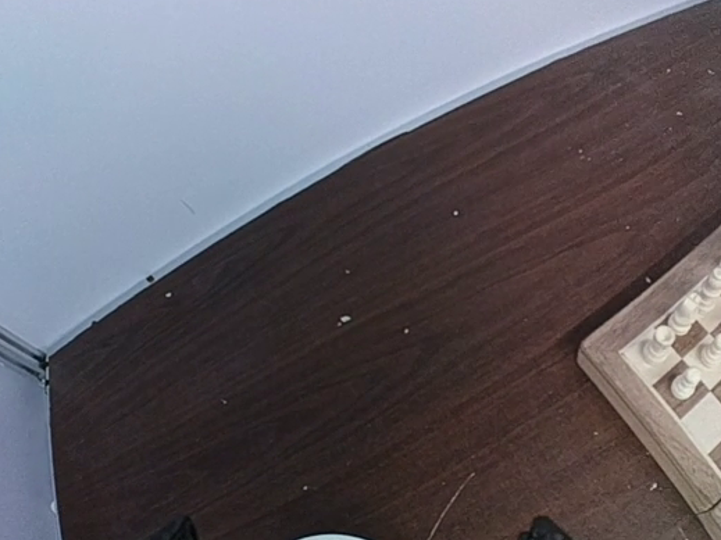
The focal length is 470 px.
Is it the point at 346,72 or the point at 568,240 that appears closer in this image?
the point at 568,240

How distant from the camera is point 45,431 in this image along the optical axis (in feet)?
1.58

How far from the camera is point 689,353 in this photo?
10.20 inches

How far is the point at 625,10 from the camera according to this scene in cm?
51.9

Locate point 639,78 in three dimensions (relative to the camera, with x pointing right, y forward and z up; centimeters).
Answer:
(32.3, 45.0, 22.8)

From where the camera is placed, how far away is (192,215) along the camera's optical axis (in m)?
0.50

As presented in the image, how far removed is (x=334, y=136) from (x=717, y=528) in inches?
19.64

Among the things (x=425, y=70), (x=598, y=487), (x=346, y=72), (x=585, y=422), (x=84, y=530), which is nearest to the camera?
(x=598, y=487)

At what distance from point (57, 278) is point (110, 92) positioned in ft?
0.77

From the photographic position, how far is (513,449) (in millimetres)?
289

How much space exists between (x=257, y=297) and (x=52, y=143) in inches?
10.15

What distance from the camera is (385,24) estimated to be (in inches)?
17.19

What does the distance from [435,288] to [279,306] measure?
0.14 meters

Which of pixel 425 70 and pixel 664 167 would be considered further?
pixel 425 70

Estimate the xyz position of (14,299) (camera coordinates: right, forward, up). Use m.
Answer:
(-0.417, 0.458, -0.028)

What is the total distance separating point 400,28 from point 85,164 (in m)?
0.35

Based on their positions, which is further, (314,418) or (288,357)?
(288,357)

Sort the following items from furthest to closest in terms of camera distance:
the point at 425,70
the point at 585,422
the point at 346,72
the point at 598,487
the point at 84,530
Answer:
the point at 425,70
the point at 346,72
the point at 84,530
the point at 585,422
the point at 598,487

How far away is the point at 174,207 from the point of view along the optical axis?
48.6 centimetres

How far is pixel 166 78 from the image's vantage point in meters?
0.39

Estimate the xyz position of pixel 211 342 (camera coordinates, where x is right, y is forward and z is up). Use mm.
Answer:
(-141, 423, -67)

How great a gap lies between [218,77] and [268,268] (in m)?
0.20

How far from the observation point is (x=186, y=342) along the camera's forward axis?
17.02 inches
